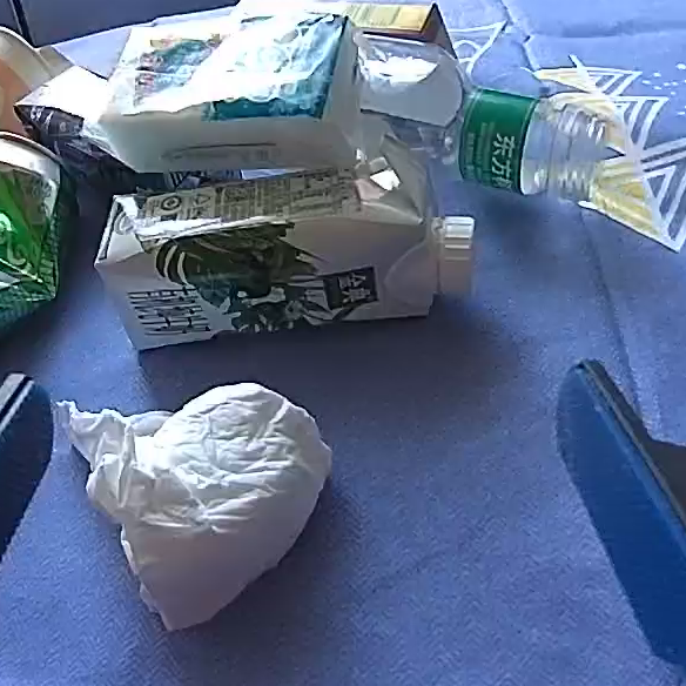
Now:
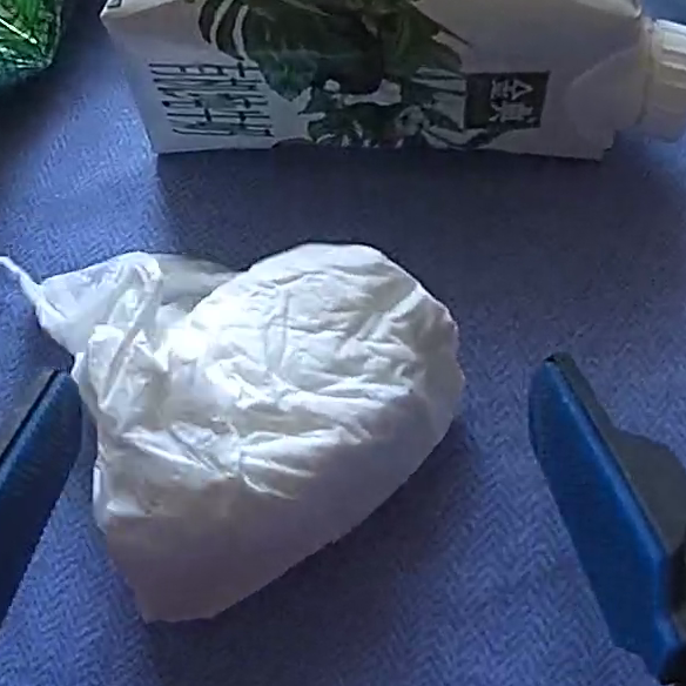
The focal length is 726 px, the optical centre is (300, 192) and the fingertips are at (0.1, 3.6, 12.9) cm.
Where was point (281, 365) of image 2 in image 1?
[217, 461]
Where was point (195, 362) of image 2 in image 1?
[168, 469]
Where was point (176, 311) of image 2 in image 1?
[147, 439]
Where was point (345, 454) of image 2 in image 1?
[265, 503]
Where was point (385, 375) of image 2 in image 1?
[277, 455]
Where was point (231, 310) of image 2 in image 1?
[178, 434]
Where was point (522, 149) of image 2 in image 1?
[371, 316]
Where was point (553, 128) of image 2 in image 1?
[386, 300]
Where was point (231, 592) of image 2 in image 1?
[216, 603]
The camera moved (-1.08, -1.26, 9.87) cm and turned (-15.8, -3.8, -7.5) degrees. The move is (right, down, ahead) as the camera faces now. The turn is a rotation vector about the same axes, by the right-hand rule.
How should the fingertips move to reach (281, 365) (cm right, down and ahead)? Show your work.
Match in image 1: (217, 461)
Lens distortion: too large to triangulate
Depth by eye ≈ 11.6 cm
Right of the camera = (x − centre x) × depth / focal length = (281 − 300) × 11.6 / 726 = -0.3 cm
Down from the camera = (y − centre y) × depth / focal length = (365 − 192) × 11.6 / 726 = 2.8 cm
From the fingertips = (right, down, depth) − fingertips = (-0.3, 2.8, 11.6) − (0.1, 3.6, 12.9) = (-0.4, -0.8, -1.3) cm
Between the fingers? maybe
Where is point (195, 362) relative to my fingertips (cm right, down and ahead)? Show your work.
Match in image 1: (168, 469)
Lens distortion: too large to triangulate
Depth by eye ≈ 11.3 cm
Right of the camera = (x − centre x) × depth / focal length = (195 − 300) × 11.3 / 726 = -1.6 cm
Down from the camera = (y − centre y) × depth / focal length = (362 − 192) × 11.3 / 726 = 2.6 cm
From the fingertips = (right, down, depth) − fingertips = (-1.6, 2.6, 11.3) − (0.1, 3.6, 12.9) = (-1.7, -1.0, -1.6) cm
Between the fingers? maybe
